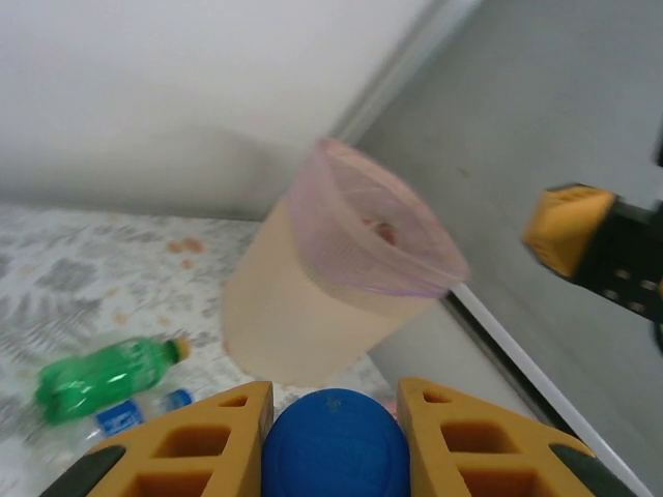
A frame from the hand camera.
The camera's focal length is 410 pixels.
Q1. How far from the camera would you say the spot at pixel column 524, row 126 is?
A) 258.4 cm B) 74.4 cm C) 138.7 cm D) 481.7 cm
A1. B)

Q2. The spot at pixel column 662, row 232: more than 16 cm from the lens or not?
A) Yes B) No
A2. A)

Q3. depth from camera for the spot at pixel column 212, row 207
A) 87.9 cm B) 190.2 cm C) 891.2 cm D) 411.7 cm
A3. A)

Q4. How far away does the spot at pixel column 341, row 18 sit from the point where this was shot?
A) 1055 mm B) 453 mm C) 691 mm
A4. C)

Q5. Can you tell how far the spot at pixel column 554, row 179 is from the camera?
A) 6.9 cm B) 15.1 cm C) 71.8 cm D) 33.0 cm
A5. C)

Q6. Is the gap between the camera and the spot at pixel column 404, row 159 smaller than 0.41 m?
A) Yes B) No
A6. B)

